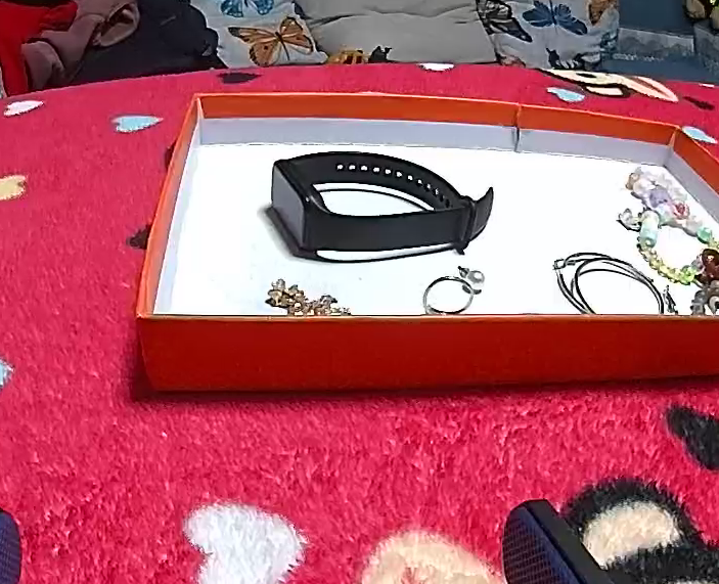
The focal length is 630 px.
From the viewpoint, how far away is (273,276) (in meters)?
0.242

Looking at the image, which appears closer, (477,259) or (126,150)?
(477,259)

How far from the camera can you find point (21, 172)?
322mm

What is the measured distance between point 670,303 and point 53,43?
1395 millimetres

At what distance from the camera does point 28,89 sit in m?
1.174

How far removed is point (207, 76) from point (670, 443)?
1.357 feet

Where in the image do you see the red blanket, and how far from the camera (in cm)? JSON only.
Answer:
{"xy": [74, 438], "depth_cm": 17.3}

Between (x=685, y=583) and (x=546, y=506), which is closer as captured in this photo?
(x=546, y=506)

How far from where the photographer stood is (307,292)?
23.7cm

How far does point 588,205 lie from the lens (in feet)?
1.039

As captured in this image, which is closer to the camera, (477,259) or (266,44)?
(477,259)

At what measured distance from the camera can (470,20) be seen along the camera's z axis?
5.857 ft

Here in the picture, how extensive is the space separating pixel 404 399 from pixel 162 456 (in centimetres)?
7.7

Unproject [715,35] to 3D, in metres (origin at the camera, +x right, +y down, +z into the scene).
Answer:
(1.360, -0.954, 1.937)

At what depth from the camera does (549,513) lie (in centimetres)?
10.6

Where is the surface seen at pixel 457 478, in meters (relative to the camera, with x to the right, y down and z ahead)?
(0.029, 0.053, 0.174)

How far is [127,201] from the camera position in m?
0.294

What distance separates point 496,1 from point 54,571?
6.435 ft
